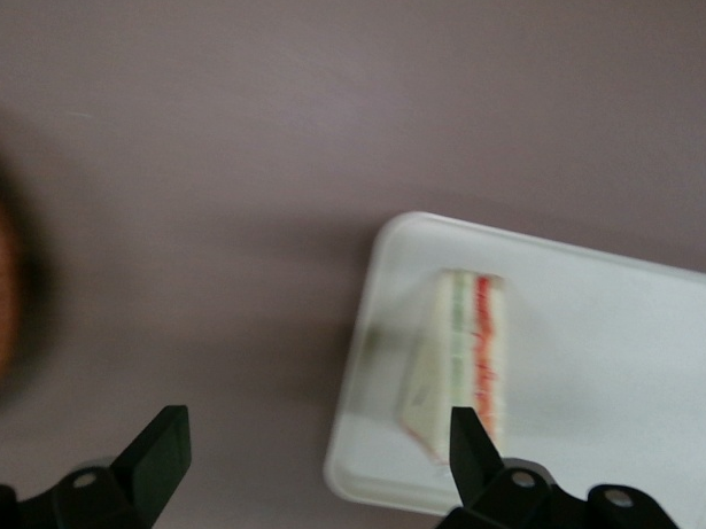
Prompt: Estimate how far from the lens the spot at x=505, y=78 is. I need it in mm. Roughly is fine. Answer in JSON.
Response: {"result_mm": 332}

Prompt: Estimate how far from the lens the spot at x=354, y=329 is. I need it in mm. Roughly is fine. Answer in JSON.
Response: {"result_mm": 374}

Prompt: Estimate how far from the lens the spot at x=110, y=21 is. I need it in mm. Roughly is fine. Answer in JSON.
Response: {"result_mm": 321}

Prompt: Estimate how far from the lens the spot at x=472, y=380 is. I need it in mm. Roughly is fine. Answer in JSON.
Response: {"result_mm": 327}

Prompt: Estimate how far from the lens the spot at x=103, y=152 is. I need it in mm. Roughly is fine. Answer in JSON.
Response: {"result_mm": 340}

Prompt: Estimate how far from the lens the spot at x=444, y=314 is. I need it in mm. Roughly is fine. Answer in JSON.
Response: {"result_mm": 365}

Prompt: What's the depth of the spot at x=645, y=323 in this frame (mm)? Roughly is fine. Answer in JSON.
Response: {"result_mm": 375}

Prompt: dist the spot at x=444, y=314 to the spot at x=354, y=329 (mm)? Roughly is fine. Answer in JSON.
Response: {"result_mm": 76}

